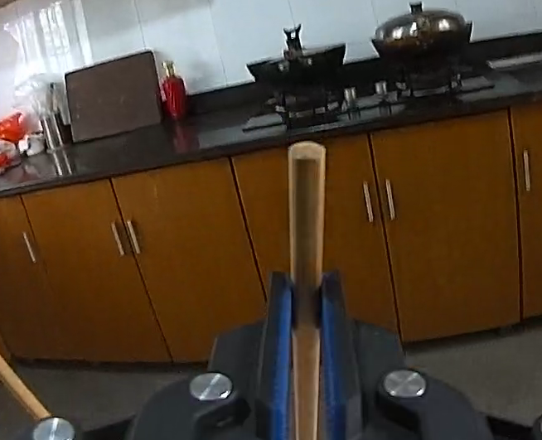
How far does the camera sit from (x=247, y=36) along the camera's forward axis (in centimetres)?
175.5

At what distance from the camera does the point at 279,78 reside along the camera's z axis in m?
1.427

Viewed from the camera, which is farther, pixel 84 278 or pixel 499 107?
pixel 84 278

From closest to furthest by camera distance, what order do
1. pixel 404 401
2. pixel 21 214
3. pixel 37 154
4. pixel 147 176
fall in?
pixel 404 401 → pixel 147 176 → pixel 21 214 → pixel 37 154

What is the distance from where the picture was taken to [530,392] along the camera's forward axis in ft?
3.847

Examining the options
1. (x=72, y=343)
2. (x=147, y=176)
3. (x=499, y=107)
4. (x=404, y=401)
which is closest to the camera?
(x=404, y=401)

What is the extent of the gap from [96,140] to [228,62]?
595 millimetres

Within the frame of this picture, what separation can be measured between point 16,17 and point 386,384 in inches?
91.86

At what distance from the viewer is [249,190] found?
1372mm

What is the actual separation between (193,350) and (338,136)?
0.848 m

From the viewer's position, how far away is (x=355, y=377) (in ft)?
0.264

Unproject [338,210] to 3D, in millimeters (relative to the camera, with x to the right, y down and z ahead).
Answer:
(179, -26, 1347)

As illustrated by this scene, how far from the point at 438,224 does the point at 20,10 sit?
6.189ft

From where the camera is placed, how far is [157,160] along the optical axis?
139.3 centimetres

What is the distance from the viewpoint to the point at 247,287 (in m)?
1.490

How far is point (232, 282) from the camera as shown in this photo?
149.0 centimetres

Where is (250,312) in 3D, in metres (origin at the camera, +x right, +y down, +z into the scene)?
(-0.063, 0.281, 1.524)

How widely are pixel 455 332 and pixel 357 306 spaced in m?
0.315

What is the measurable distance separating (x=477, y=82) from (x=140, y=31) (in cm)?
125.0

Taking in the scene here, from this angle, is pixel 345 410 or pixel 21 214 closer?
pixel 345 410

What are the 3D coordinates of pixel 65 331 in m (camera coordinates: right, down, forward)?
(-0.738, 0.411, 1.706)

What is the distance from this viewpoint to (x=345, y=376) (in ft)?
0.265

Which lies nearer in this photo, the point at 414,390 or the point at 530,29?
the point at 414,390
